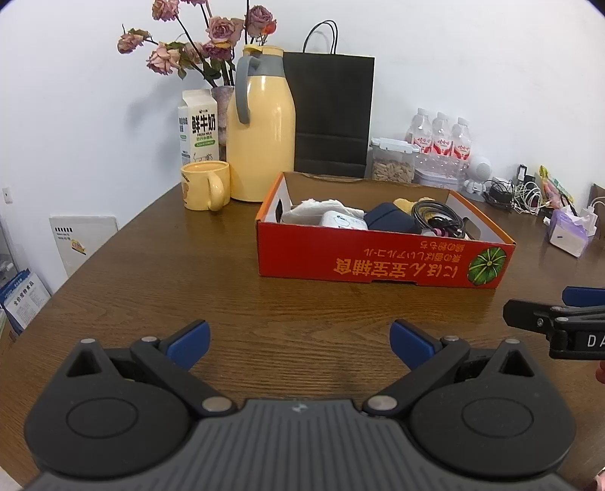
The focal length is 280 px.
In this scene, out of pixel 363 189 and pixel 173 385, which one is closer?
pixel 173 385

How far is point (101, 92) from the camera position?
0.638 meters

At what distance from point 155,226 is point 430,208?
461 millimetres

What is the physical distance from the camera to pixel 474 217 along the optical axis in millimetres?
394

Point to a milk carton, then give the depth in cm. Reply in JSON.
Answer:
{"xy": [199, 128], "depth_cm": 55.0}

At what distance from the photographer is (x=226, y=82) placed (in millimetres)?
560

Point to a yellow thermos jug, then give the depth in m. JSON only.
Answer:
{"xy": [261, 128], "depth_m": 0.480}

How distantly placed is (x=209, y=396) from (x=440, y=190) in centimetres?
53.5

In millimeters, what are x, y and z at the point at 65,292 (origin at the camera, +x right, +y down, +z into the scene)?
(-308, 53, 271)

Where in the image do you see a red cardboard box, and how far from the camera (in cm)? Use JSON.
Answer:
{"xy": [382, 261], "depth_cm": 30.8}

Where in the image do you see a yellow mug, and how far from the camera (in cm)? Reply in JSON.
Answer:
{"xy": [206, 185], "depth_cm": 47.6}

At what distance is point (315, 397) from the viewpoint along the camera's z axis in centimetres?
19.6

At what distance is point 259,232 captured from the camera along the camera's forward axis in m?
0.300

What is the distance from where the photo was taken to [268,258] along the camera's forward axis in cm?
31.7

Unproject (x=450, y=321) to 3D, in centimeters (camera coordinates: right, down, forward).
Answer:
(16.4, 7.5, 27.1)

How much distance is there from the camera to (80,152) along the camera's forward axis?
2.404 feet

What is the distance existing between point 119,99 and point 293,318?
0.875 metres

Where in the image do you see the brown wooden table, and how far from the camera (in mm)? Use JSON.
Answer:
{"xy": [151, 272], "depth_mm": 327}

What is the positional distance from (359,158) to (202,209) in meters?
0.375

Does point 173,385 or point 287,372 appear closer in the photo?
point 173,385

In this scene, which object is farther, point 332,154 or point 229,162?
point 332,154

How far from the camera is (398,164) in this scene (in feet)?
2.023
